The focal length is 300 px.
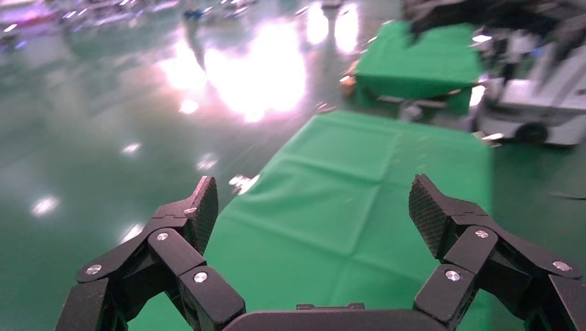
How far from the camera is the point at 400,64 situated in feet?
4.853

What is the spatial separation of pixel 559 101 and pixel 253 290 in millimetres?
1907

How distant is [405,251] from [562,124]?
1.660 meters

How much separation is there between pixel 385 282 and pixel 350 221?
0.518ft

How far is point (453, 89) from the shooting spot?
138.5 centimetres

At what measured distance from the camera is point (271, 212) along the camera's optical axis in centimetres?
70.2

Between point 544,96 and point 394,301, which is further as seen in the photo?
point 544,96

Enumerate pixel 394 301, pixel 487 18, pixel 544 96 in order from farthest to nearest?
pixel 544 96 → pixel 394 301 → pixel 487 18

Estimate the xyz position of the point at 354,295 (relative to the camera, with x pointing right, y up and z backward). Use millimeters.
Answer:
(113, -234, -552)

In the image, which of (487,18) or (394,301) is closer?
(487,18)

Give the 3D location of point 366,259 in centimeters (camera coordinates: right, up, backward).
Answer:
(14.8, -18.5, -61.1)

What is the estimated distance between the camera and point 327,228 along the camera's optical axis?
0.672 metres

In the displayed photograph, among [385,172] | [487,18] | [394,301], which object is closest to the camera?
[487,18]

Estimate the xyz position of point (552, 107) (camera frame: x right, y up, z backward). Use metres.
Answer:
(1.400, 0.333, -1.611)

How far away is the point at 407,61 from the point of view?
151.7 cm

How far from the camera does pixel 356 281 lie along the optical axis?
575 mm

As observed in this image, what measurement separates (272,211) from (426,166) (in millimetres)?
465

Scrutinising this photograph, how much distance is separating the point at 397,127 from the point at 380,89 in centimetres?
50.3

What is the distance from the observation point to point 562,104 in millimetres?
1588

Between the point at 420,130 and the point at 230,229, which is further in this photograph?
the point at 420,130

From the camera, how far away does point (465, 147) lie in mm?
929

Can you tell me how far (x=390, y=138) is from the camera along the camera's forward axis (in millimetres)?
959

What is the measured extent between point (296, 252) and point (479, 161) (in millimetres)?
625
